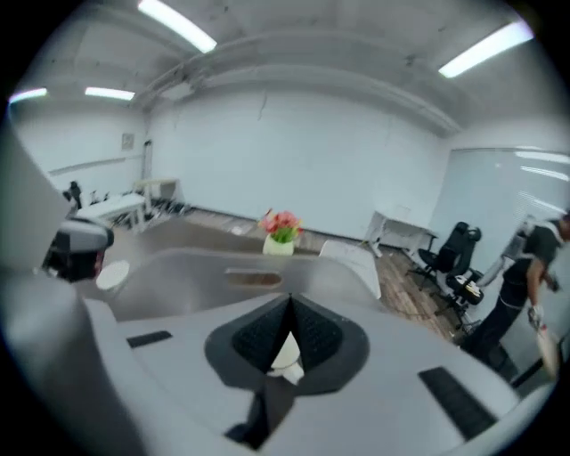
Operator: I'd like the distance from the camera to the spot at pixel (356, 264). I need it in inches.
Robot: Roughly 18 inches.
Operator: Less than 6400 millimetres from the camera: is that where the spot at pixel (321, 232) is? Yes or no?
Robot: Yes.
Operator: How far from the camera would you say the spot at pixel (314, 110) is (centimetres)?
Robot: Roughly 197 centimetres.
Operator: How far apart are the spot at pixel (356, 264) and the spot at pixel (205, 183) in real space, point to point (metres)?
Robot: Roughly 3.51 metres.
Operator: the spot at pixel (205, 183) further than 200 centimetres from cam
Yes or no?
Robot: Yes.
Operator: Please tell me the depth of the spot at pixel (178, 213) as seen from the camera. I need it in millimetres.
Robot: Roughly 2486 millimetres.
